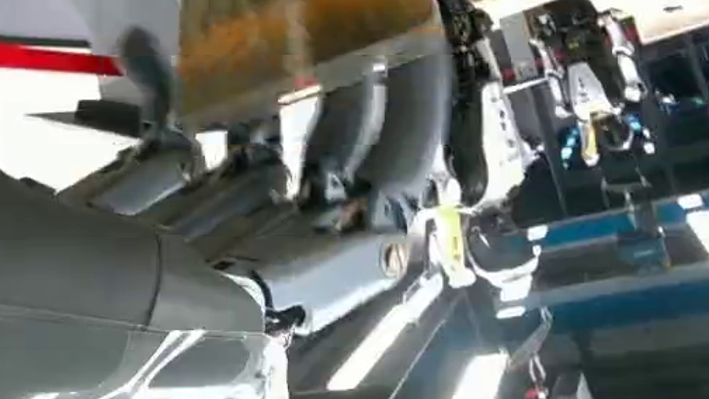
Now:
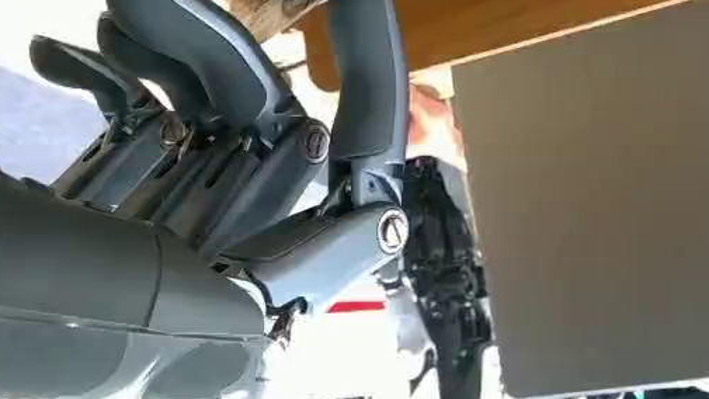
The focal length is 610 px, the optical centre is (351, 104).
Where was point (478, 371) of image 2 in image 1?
[477, 108]
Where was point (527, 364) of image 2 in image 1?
out of view
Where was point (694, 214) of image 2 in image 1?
out of view
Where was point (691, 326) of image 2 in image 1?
out of view
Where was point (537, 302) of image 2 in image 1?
out of view
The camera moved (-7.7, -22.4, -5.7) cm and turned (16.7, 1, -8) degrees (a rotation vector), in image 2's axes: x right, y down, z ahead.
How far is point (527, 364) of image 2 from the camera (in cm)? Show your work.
In image 1: out of view, so can't triangulate
Estimated depth ≈ 25.1 cm
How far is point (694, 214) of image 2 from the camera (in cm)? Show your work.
In image 1: out of view, so can't triangulate
Estimated depth ≈ 25.8 cm
